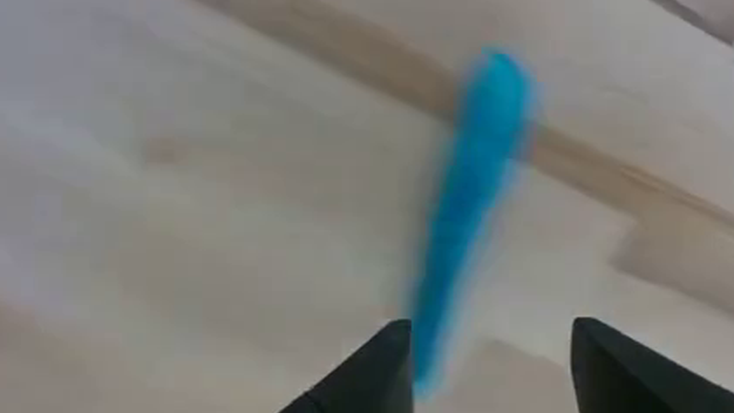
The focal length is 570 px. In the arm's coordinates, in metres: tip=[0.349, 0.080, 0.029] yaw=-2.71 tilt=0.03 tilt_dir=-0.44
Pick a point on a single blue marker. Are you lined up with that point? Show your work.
Single blue marker: pixel (462, 204)
Going straight down, the gripper lands at: (494, 273)
Offset right in the picture ≈ -0.008 m
Offset up in the picture ≈ 0.018 m
Picture right, in the arm's axes = (cos(yaw), sin(yaw)) = (cos(-2.71), sin(-2.71)) = (-0.908, -0.418)
Picture up, in the arm's axes = (-sin(yaw), cos(yaw)) = (0.418, -0.908)
Move = offset right × picture right + offset up × picture up = -0.008 × (-0.908, -0.418) + 0.018 × (0.418, -0.908) = (0.015, -0.013) m
Goal = tip + move = (0.349, 0.080) + (0.015, -0.013) = (0.364, 0.067) m
Distance to move = √(0.015² + (-0.013)²) = 0.01985 m
Lined up (within 0.02 m)? 0.01985 < 0.02, so yes
